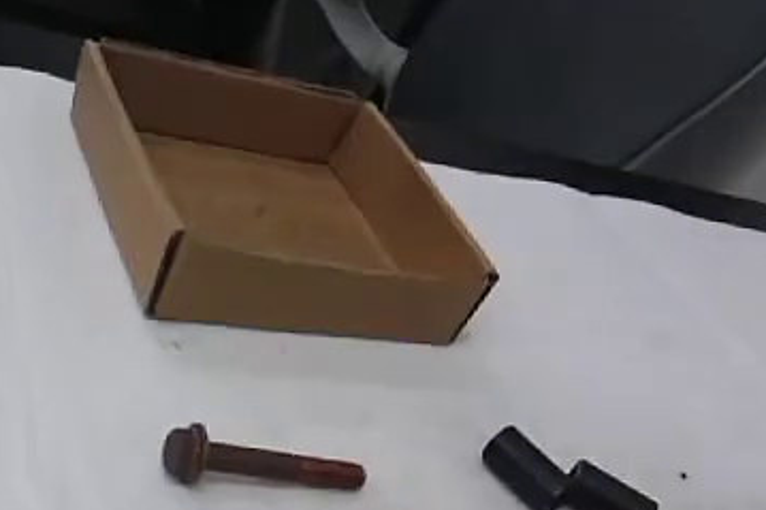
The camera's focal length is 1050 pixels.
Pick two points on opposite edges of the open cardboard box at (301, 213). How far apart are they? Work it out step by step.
Real size ≈ 17.6 cm
Endpoints: (90, 171), (483, 250)
Size in the image = √((483 − 90)² + (250 − 171)²) = 401 px
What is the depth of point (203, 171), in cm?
51.0
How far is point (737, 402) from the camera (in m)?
0.54
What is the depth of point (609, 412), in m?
0.48
